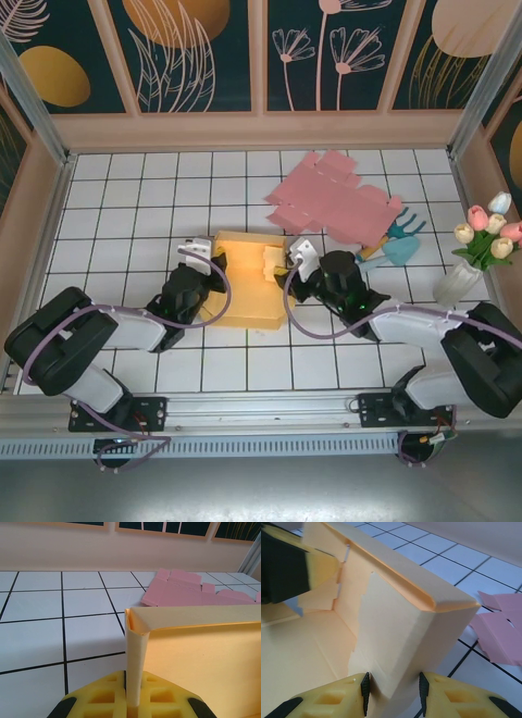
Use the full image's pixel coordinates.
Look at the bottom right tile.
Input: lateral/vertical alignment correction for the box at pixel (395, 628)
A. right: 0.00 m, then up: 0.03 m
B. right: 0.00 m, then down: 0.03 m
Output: A
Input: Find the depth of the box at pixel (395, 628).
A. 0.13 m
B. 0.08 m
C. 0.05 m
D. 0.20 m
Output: B
